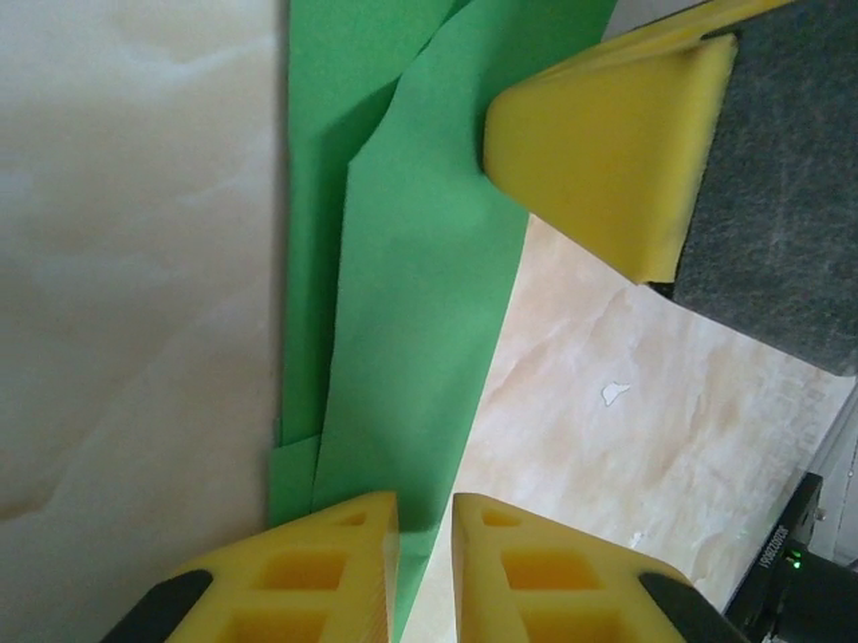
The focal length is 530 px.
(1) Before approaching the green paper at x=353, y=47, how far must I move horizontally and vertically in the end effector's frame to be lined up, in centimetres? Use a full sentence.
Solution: Aligning the claw with the green paper at x=353, y=47 in gripper coordinates takes 1.0 centimetres left and 7.5 centimetres up.
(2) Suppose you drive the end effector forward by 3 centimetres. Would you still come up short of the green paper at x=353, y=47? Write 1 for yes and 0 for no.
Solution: 0
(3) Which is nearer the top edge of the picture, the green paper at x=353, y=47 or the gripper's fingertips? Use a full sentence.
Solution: The green paper at x=353, y=47 is nearer the top of the picture than the gripper's fingertips.
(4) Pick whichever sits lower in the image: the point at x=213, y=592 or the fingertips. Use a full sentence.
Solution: The point at x=213, y=592 is lower in the image.
